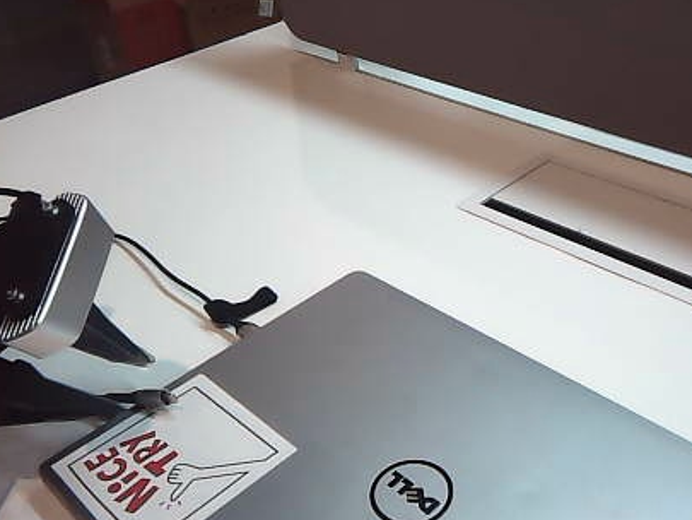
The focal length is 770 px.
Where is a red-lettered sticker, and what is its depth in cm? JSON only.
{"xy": [164, 471], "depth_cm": 39.2}
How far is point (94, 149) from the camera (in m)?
0.751
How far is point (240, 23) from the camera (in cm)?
314.6
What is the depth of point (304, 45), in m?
0.953
